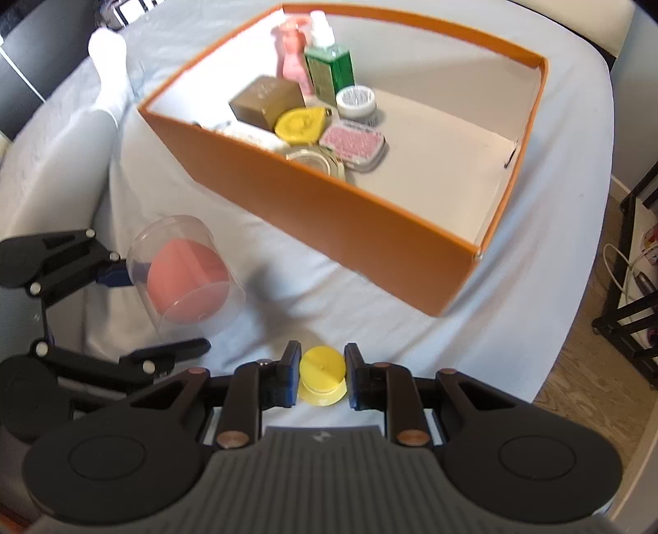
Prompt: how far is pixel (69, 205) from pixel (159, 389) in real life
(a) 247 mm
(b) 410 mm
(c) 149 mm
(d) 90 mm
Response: b

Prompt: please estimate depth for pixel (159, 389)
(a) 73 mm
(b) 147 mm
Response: a

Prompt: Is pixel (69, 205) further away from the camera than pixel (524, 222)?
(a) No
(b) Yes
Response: b

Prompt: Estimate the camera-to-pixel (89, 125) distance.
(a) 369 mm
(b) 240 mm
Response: a

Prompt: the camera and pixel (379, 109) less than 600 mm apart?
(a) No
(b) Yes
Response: b

